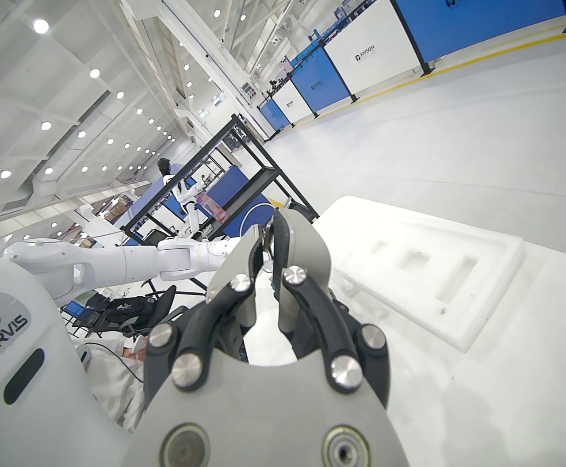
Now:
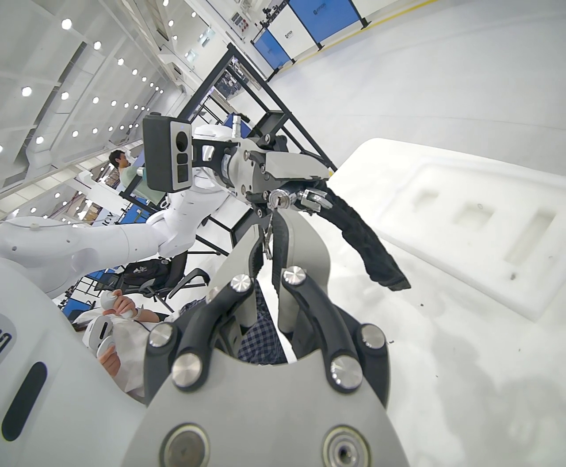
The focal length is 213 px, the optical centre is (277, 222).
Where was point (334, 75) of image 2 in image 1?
[327, 139]
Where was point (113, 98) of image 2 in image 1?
[127, 141]
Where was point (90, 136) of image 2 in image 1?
[99, 172]
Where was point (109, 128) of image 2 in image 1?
[119, 167]
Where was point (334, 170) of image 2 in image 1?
[316, 218]
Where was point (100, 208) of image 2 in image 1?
[93, 242]
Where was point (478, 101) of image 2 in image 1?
[447, 166]
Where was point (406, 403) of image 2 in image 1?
hidden
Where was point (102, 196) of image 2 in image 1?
[99, 230]
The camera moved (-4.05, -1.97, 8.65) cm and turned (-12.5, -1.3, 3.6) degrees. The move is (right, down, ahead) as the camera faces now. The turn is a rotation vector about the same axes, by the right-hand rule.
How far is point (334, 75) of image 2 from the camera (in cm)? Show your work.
In image 1: (327, 139)
Lens distortion: small
Without the rotation = (327, 139) rotated by (12.5, 1.3, -3.6) degrees = (331, 75)
Shift in x = 331 - 334 = -3 px, too small to triangulate
Estimated depth ≈ 288.0 cm
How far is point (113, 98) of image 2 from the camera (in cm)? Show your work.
In image 1: (127, 141)
Lens distortion: too large to triangulate
Estimated depth ≈ 529.7 cm
